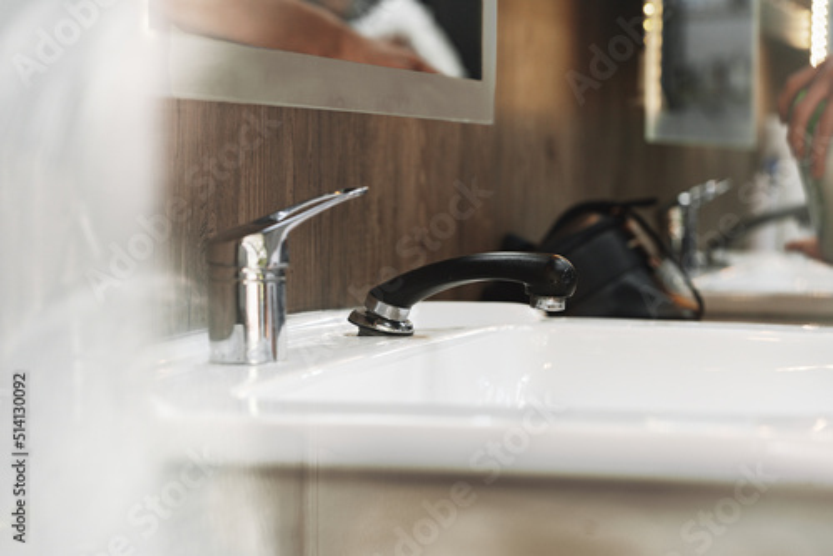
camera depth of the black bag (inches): 74.4
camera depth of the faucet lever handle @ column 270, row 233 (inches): 41.4
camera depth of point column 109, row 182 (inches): 34.2
